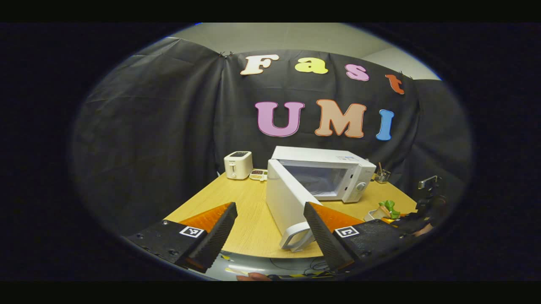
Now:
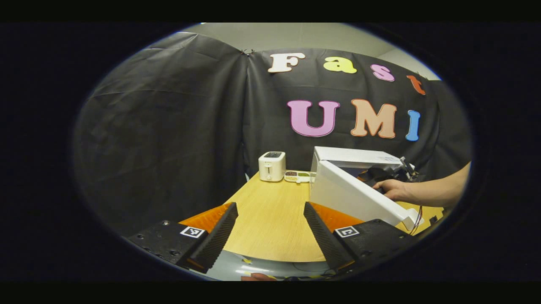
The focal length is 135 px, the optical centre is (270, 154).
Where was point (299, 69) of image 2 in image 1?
[271, 70]
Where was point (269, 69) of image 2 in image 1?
[242, 71]
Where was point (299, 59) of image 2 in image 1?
[272, 61]
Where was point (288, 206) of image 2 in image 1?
[247, 203]
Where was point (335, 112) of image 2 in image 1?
[300, 113]
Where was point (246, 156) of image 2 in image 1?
[216, 155]
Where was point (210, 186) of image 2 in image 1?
[182, 184]
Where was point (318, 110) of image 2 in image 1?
[284, 111]
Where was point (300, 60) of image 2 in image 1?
[273, 62]
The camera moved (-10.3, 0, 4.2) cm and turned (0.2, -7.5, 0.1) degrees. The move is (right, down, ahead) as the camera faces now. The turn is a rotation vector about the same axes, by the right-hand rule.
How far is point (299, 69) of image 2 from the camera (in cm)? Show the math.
Same point in image 1: (271, 70)
Lens distortion: too large to triangulate
Estimated depth: about 71.0 cm
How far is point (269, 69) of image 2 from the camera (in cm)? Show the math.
Same point in image 1: (242, 71)
Lens distortion: too large to triangulate
Estimated depth: about 76.5 cm
